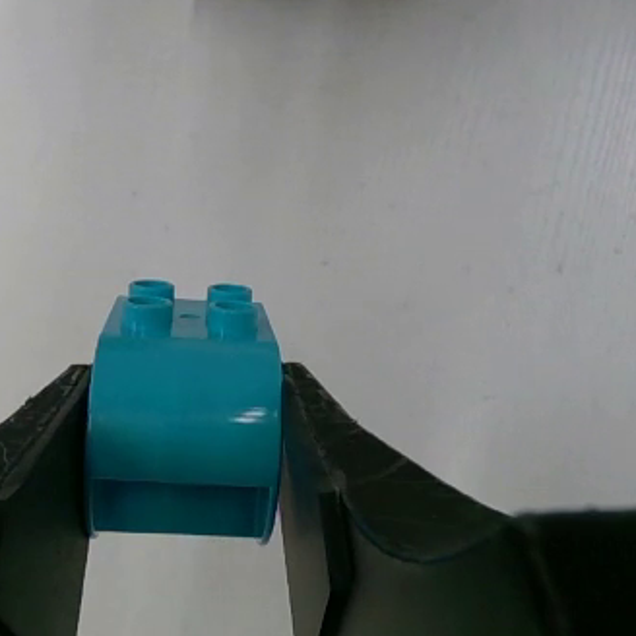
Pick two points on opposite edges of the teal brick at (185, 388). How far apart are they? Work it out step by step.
Actual size ≈ 4.5 cm
Edge pixels: (179, 534), (190, 301)
Size in the image = √((190 - 179)² + (534 - 301)²) = 233 px
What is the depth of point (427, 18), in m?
0.320
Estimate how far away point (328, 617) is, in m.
0.073
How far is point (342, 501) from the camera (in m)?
0.079
